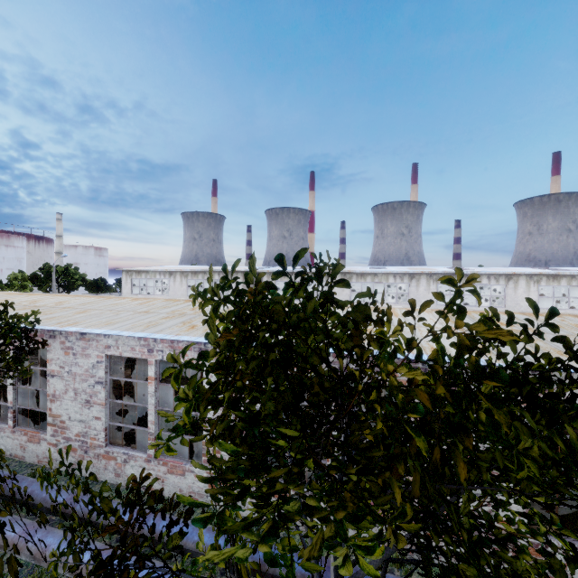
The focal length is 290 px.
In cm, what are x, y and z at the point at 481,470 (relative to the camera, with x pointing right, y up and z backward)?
(135, -127, -203)

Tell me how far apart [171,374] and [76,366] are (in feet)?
36.0

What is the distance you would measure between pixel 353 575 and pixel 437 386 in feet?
9.78

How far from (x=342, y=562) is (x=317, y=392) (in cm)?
129

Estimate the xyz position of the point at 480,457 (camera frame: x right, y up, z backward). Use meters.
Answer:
(1.34, -1.18, -2.03)

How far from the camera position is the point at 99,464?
9742 mm

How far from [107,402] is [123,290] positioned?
31.1 meters

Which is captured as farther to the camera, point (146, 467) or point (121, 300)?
point (121, 300)

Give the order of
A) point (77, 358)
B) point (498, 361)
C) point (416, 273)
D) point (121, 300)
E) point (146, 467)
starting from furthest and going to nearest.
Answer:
point (416, 273) > point (121, 300) > point (77, 358) > point (146, 467) > point (498, 361)

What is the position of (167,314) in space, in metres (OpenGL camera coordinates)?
(-5.01, -1.06, -11.93)

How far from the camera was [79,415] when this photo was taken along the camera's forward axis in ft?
32.6

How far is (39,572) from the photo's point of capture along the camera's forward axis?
6.38 metres

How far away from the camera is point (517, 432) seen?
5.85 ft

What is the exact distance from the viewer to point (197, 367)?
182cm

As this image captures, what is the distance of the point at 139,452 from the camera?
945 cm

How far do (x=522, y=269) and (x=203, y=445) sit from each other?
32.4m

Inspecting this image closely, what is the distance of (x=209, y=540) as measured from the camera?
6.17 metres

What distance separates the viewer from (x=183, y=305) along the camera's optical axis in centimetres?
1384

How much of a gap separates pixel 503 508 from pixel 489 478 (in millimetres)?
290

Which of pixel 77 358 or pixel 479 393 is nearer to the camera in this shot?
pixel 479 393

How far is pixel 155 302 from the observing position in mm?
14906

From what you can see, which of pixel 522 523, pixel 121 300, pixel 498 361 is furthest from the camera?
pixel 121 300

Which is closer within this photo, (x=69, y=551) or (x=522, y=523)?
(x=69, y=551)
